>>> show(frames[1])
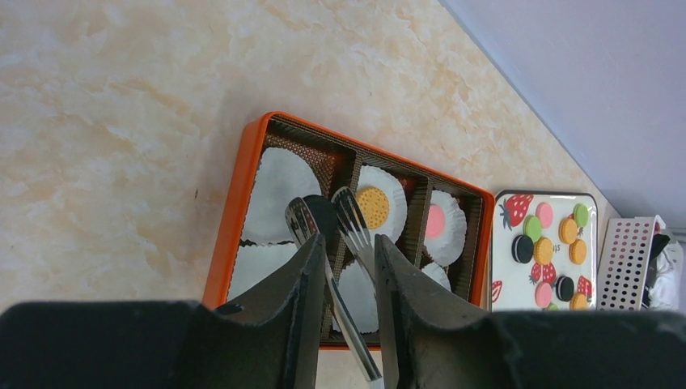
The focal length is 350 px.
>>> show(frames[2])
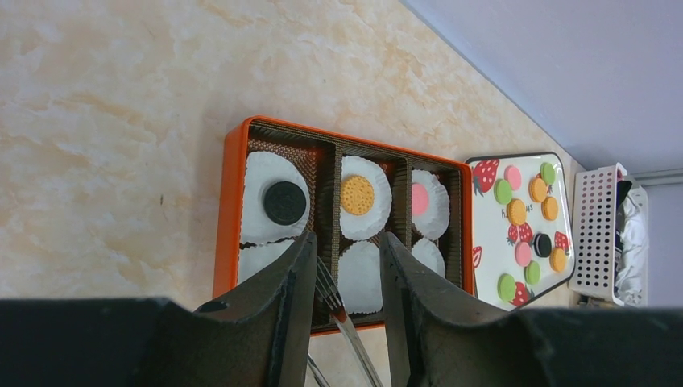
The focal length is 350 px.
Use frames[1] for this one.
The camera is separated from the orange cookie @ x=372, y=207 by 40.3 cm.
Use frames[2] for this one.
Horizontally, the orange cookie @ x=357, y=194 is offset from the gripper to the right.
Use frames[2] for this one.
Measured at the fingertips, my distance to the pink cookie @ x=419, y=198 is 35.0 cm.
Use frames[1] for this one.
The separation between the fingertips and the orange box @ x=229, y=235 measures 17.6 cm.
